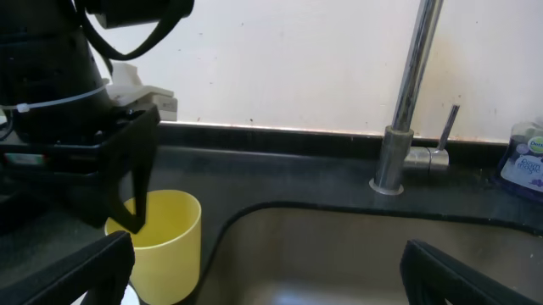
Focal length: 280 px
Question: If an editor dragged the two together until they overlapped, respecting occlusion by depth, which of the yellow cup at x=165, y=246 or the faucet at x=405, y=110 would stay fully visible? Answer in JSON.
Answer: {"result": "the yellow cup"}

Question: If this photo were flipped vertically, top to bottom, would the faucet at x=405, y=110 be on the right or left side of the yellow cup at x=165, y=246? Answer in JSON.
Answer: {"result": "right"}

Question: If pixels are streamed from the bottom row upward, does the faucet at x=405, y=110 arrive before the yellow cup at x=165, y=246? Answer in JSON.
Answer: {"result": "no"}

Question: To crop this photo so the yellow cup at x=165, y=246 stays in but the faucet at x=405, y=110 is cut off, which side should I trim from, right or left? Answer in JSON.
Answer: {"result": "right"}

